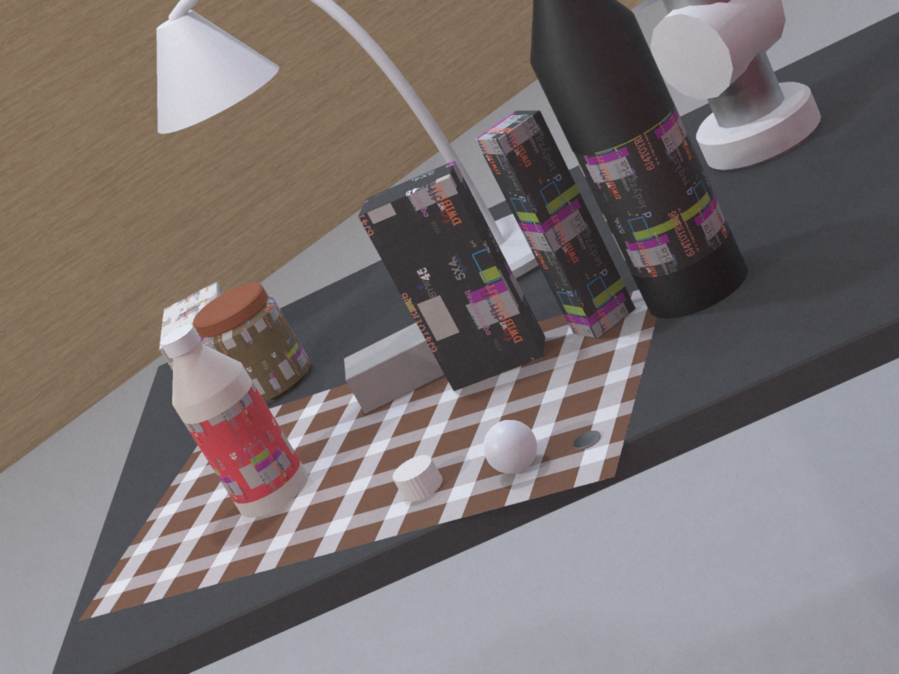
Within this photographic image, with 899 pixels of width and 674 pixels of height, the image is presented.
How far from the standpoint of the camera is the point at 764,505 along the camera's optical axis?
8.456 feet

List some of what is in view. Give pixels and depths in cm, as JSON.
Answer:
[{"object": "coin", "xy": [586, 439], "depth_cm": 114.8}, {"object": "bottle", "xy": [232, 425], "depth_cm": 127.0}]

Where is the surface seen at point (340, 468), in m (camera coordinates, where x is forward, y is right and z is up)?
(1.311, -0.092, -0.111)

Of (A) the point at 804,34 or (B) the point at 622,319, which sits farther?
(A) the point at 804,34

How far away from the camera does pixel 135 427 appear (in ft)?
14.275

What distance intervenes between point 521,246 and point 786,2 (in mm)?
3704

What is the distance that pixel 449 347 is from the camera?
131.9 cm

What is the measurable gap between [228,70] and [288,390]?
1.054 feet

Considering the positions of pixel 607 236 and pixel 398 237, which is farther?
pixel 607 236

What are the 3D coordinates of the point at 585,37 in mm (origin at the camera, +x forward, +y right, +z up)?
(1166, 102, 224)

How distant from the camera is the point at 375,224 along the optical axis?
127.5 centimetres

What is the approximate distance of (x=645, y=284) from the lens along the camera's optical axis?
1.261 m

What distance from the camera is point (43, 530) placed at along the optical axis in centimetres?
399.5

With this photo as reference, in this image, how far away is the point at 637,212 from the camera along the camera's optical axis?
1.219 meters

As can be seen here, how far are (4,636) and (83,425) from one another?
111.9 cm

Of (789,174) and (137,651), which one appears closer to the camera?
(137,651)

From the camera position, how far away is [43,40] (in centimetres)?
454.1

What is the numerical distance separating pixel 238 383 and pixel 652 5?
4678 mm
